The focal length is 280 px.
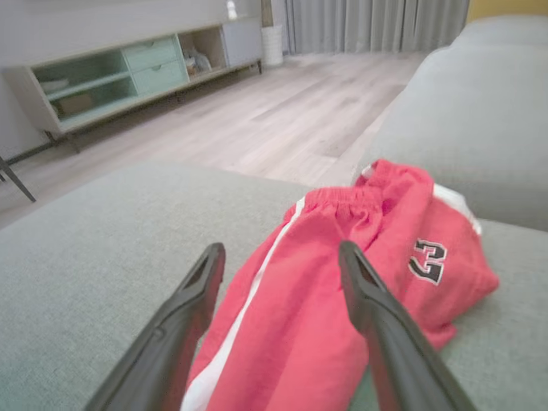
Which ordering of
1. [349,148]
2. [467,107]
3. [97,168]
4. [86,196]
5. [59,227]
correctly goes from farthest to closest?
[97,168]
[349,148]
[467,107]
[86,196]
[59,227]

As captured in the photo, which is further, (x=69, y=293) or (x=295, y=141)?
(x=295, y=141)

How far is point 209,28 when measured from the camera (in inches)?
96.36

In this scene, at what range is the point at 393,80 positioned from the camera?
2.136 m

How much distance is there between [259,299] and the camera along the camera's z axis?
0.578 ft

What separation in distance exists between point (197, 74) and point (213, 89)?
222mm

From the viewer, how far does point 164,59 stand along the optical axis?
2.070 m

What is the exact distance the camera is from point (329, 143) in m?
1.371

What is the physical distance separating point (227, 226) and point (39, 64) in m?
1.845

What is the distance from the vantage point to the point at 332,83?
2.313m

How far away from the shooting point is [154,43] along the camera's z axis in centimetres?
198.6

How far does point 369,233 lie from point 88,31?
7.894ft

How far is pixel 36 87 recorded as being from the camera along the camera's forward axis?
4.897 feet

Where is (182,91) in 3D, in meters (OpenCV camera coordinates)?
(-0.854, -1.072, 2.736)

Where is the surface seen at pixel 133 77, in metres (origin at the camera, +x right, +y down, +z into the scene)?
(-0.926, -0.839, 1.916)

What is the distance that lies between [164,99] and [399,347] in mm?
2867

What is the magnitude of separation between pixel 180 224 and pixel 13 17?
2.105 metres

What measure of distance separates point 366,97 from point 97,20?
1.845 m

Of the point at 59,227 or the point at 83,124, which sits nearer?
the point at 59,227

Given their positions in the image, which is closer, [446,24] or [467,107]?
[467,107]

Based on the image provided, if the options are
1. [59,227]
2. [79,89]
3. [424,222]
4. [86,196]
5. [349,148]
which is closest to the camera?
[424,222]

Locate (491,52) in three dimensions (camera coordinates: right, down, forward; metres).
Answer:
(0.692, -0.489, 0.896)

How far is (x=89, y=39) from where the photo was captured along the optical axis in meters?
1.900
